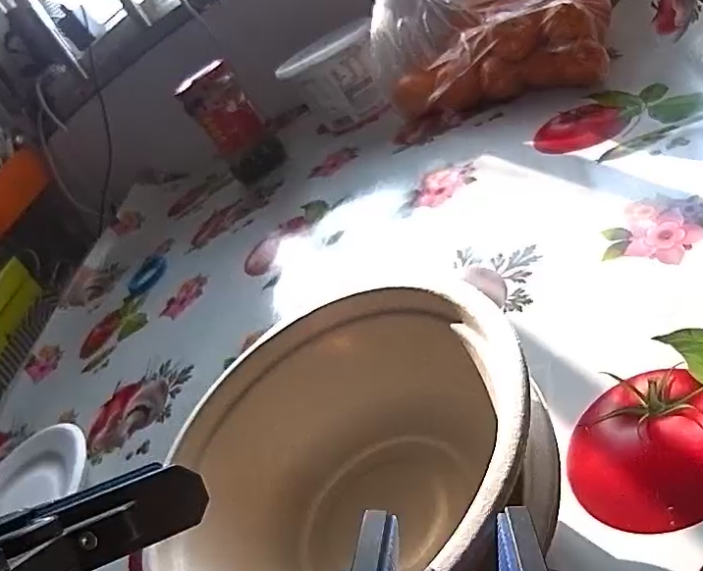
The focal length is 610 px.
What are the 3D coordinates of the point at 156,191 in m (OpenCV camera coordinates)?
(-0.293, -0.145, 0.870)

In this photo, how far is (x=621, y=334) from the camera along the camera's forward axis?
0.229m

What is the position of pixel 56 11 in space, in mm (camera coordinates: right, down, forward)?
(-463, -433, 788)

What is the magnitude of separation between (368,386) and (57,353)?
1.850 ft

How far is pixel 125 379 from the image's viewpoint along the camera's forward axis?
0.477 meters

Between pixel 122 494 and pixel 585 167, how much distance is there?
11.85 inches

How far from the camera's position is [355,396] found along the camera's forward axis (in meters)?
0.209

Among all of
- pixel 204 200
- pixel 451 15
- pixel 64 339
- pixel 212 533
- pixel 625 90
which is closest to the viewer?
pixel 212 533

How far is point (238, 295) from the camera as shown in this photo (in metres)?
0.462

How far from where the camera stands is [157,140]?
0.861 metres

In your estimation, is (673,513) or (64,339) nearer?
(673,513)

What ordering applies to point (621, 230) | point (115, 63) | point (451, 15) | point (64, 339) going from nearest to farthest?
point (621, 230) < point (451, 15) < point (64, 339) < point (115, 63)

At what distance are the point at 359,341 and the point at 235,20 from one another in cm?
66.0

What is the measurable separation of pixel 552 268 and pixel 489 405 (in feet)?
0.439

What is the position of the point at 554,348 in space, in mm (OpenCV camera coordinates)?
(85, 26, 244)

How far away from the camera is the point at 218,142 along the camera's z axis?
0.645 meters

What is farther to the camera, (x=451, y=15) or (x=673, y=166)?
(x=451, y=15)

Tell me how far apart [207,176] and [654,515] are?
0.756 metres

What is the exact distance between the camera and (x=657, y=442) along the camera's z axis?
0.184 meters

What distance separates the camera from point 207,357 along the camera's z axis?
1.364 feet

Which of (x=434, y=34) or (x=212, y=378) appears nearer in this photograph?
(x=212, y=378)

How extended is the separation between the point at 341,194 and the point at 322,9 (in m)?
0.345

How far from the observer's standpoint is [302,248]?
45.6cm
